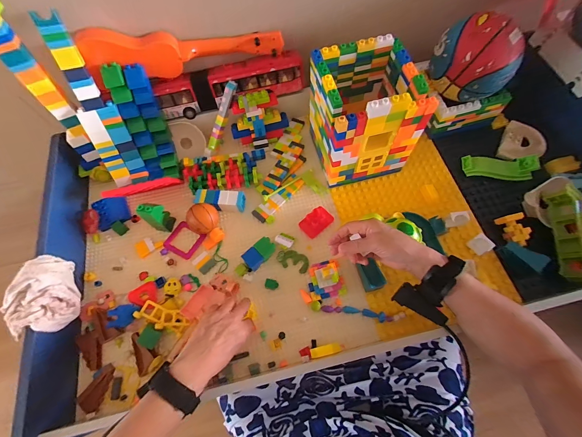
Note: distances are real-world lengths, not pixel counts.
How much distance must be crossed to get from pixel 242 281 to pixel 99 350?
0.269 m

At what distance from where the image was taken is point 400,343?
0.424 m

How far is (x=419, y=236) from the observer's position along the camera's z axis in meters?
0.489

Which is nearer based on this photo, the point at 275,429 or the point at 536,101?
the point at 275,429

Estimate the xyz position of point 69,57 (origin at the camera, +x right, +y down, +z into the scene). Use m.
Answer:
(-0.357, -0.259, 0.453)

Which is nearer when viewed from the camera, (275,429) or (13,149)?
(275,429)

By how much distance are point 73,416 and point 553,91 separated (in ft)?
3.702

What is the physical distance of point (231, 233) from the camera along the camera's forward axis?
57.2cm

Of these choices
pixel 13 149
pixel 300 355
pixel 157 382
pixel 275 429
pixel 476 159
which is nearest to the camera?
pixel 157 382

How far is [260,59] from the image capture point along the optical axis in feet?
1.887

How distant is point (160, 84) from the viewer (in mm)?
551

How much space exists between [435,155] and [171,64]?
56.9 cm

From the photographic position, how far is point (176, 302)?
0.511 meters

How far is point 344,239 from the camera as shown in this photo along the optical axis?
45.1 cm

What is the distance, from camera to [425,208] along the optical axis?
1.854ft

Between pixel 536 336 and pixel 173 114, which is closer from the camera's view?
pixel 536 336

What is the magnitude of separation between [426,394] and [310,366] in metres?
0.286

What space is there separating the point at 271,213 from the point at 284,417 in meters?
0.393

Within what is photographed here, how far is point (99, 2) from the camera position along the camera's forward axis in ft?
2.509

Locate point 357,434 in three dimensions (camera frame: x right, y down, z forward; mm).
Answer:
(101, 329, 428)

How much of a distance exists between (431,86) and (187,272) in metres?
0.619

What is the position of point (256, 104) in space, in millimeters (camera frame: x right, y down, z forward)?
(-70, -231, 573)

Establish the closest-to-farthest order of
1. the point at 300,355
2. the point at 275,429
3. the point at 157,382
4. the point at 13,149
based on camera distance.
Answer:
1. the point at 157,382
2. the point at 300,355
3. the point at 275,429
4. the point at 13,149
